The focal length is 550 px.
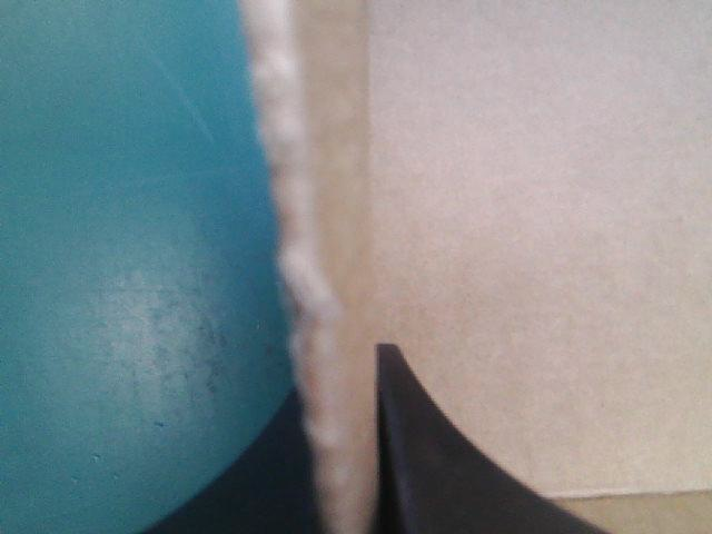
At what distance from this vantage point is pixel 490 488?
2.62 inches

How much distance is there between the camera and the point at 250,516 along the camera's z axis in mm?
61

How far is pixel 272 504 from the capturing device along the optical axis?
6.4 cm

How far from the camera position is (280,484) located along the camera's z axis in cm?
6.8

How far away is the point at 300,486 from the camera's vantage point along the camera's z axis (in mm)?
68

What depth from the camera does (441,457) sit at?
7.4 cm

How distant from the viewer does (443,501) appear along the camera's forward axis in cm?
6.4

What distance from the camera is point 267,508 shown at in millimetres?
62
